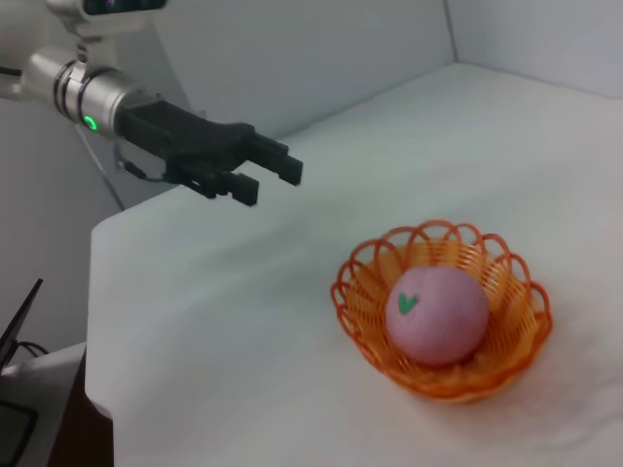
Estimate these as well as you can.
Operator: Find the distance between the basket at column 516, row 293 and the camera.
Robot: 0.384m
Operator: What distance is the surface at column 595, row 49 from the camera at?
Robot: 0.623m
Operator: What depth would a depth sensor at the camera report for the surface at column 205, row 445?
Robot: 0.400m
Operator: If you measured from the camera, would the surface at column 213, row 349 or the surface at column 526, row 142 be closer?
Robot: the surface at column 213, row 349
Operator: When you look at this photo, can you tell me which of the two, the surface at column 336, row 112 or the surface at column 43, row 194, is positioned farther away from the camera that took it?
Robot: the surface at column 43, row 194
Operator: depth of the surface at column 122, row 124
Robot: 0.456m
